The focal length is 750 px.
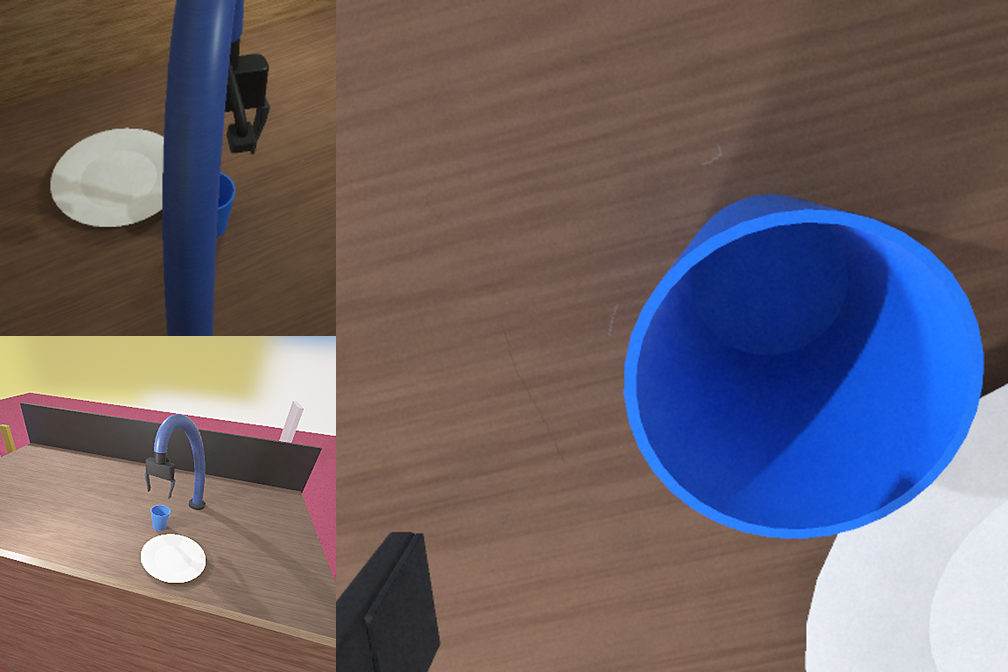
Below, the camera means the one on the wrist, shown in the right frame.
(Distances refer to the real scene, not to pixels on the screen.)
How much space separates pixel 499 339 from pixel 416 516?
0.290 ft

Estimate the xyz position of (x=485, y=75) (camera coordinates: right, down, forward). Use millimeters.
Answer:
(-62, -86, 251)

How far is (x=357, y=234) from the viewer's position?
0.272 m

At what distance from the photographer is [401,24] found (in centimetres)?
24.7

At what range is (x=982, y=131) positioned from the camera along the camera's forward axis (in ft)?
0.827

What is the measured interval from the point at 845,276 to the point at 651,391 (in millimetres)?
101

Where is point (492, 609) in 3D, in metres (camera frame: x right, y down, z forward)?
(-0.078, 0.119, 0.330)

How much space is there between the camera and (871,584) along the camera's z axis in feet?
0.999

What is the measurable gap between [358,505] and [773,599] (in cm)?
17.8

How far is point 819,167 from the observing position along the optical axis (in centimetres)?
25.8

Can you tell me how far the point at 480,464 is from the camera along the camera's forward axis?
30.4 cm

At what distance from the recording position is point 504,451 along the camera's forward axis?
0.302m

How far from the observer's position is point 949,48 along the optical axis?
24.3 centimetres

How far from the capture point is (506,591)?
32.6 cm

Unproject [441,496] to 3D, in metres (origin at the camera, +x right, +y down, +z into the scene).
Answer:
(-0.093, 0.065, 0.310)

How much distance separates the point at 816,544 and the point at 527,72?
0.706 feet
